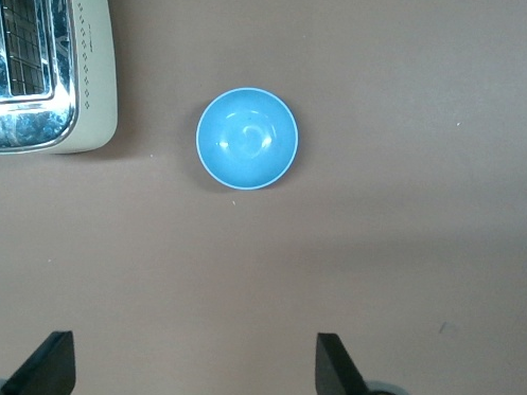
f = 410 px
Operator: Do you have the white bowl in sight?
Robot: No.
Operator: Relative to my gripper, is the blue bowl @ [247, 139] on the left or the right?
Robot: Right, as far as I can tell.
